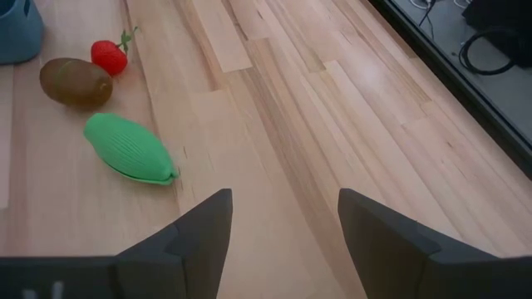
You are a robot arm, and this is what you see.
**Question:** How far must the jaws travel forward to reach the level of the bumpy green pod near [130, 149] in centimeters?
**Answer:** 12.7 centimetres

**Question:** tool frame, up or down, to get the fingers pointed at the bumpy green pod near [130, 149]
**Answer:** down

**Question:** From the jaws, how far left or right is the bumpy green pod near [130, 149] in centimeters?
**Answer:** 12.8 centimetres left

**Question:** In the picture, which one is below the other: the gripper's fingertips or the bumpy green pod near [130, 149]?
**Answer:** the gripper's fingertips

